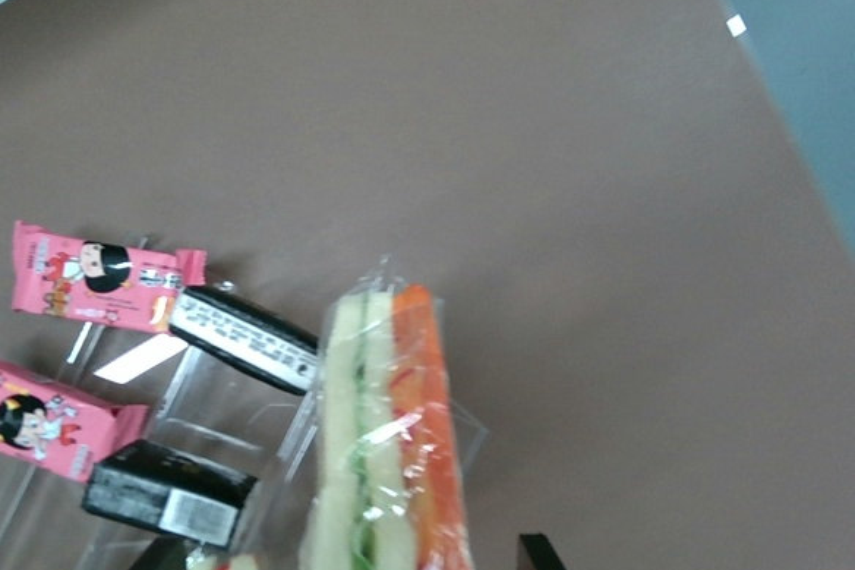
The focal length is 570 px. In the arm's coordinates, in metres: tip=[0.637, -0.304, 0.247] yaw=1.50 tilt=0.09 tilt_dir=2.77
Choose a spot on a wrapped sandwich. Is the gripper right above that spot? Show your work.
Wrapped sandwich: pixel (394, 491)
Spot straight below the gripper: (362, 491)
Gap right in the picture ≈ 0.011 m
Gap up in the picture ≈ 0.000 m
Picture right, in the arm's axes = (cos(yaw), sin(yaw)) = (cos(1.50), sin(1.50)) = (0.071, 0.997)
Picture up, in the arm's axes = (-sin(yaw), cos(yaw)) = (-0.997, 0.071)
Move = gap right * picture right + gap up * picture up = 0.011 * (0.071, 0.997) + 0.000 * (-0.997, 0.071) = (0.001, 0.011) m
Goal = tip + move = (0.637, -0.304) + (0.001, 0.011) = (0.638, -0.293) m
Distance to move = sqrt(0.001^2 + 0.011^2) = 0.011 m
Lined up (within 0.02 m)? 0.011 < 0.02, so yes
